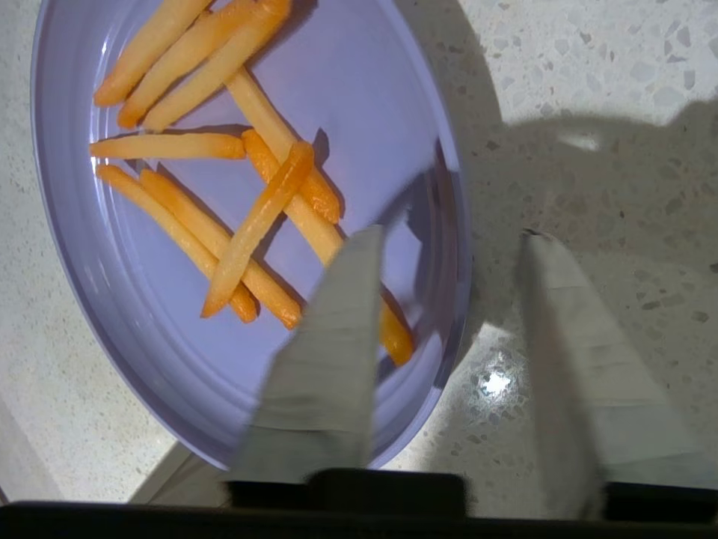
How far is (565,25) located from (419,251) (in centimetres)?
7.6

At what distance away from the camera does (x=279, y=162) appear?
6.93 inches

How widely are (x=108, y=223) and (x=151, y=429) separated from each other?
127 mm

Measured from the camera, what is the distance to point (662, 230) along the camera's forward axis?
0.117 metres

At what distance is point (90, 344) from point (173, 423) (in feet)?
0.339

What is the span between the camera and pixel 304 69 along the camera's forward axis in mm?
164

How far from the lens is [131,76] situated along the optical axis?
0.642ft

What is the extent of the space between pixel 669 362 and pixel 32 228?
12.72 inches

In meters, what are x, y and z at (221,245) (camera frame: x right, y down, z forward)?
(-0.055, -0.010, 0.200)

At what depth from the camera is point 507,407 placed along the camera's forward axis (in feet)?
0.517

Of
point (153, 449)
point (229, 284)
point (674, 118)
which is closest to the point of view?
point (674, 118)

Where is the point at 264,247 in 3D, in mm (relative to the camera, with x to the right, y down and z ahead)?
(-37, -9, 193)

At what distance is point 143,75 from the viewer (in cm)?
19.5

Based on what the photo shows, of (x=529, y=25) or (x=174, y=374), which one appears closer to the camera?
(x=529, y=25)

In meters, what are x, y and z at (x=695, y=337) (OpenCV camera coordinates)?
(0.089, 0.018, 0.119)

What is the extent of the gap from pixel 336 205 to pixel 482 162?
0.179 ft

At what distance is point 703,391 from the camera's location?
0.398 feet

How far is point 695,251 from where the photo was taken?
0.114m

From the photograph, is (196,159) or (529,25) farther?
(196,159)

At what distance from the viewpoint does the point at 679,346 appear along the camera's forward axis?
122mm

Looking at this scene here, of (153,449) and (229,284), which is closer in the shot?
(229,284)

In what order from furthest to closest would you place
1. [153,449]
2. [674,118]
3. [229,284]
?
[153,449] → [229,284] → [674,118]

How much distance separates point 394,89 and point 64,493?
404 mm
